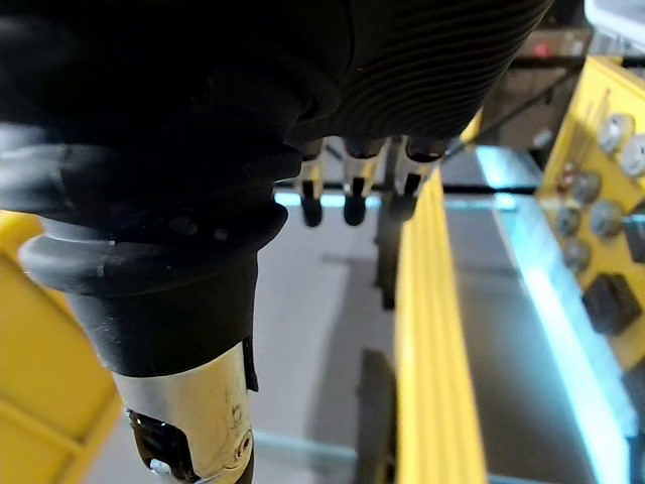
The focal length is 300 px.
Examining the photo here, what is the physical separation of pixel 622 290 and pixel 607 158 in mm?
318

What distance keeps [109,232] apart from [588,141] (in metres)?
1.097

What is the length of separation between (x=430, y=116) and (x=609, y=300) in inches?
33.37

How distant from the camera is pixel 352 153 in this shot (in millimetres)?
135

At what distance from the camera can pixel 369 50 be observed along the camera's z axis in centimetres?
6.5

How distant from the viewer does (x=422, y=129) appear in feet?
0.302

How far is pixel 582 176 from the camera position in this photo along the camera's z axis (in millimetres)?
809

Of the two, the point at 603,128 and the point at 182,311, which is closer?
the point at 182,311

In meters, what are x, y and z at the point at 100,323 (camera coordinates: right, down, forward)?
(-0.050, 0.016, 0.070)

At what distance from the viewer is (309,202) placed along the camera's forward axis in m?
0.169

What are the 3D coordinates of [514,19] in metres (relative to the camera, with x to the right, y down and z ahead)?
(0.042, -0.050, 0.064)

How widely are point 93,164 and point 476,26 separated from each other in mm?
78

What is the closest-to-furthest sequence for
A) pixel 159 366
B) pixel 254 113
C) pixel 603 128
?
pixel 254 113
pixel 159 366
pixel 603 128

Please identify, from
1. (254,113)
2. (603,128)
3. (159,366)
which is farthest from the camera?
(603,128)

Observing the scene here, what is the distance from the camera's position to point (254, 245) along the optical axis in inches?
2.82

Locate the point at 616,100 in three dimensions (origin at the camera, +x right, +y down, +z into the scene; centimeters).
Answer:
(69.9, -36.2, 70.2)

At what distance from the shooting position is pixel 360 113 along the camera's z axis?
0.086m

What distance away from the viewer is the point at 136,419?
90 mm

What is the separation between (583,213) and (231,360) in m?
1.012

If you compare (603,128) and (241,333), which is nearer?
(241,333)

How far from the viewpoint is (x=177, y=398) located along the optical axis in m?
0.087

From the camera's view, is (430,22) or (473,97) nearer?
(430,22)

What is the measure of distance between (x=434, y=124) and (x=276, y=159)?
5.3 cm
